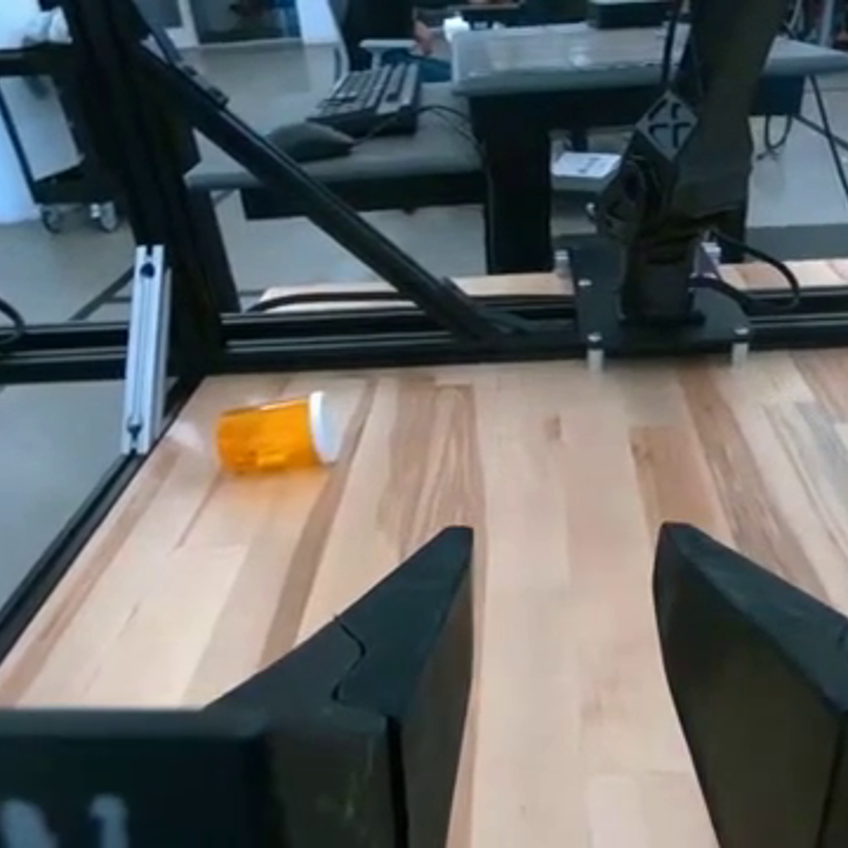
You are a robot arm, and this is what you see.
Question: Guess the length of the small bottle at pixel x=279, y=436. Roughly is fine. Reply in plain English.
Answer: The length of the small bottle at pixel x=279, y=436 is about 7 cm.

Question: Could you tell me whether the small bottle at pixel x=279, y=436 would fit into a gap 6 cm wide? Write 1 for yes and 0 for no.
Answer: 1

